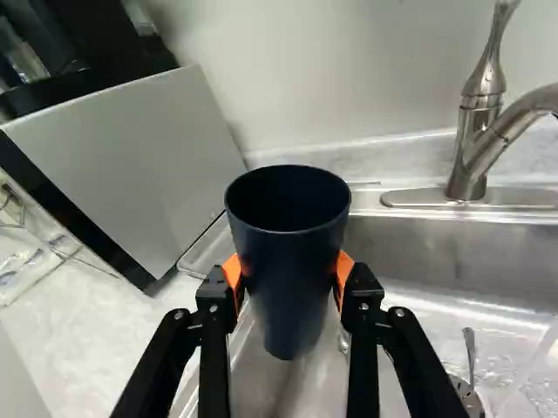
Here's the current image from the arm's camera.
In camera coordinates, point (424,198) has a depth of 38 cm.
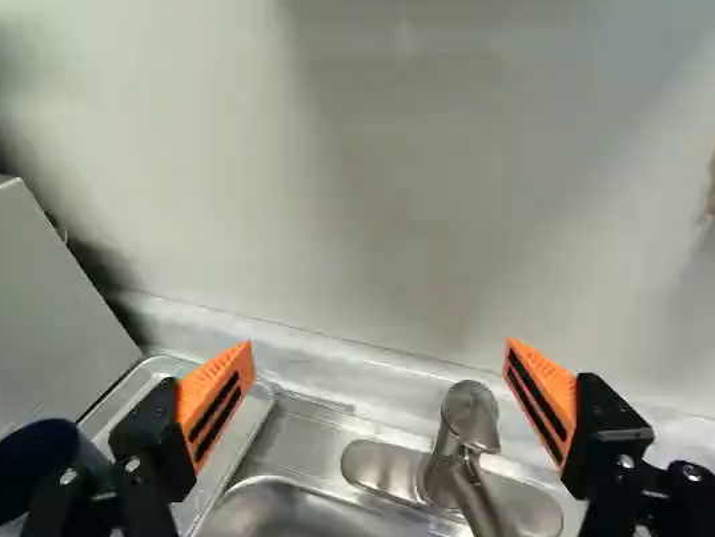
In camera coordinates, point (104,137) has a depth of 36 cm.
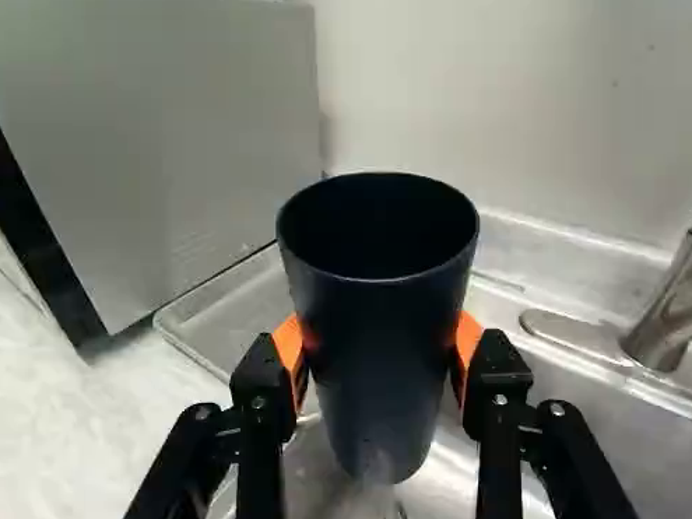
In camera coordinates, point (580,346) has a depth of 36 cm.
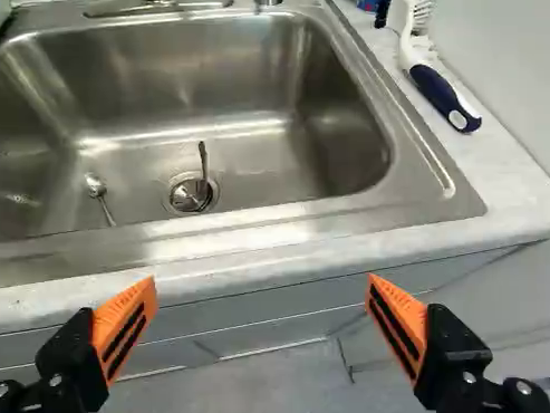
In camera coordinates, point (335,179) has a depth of 45 cm.
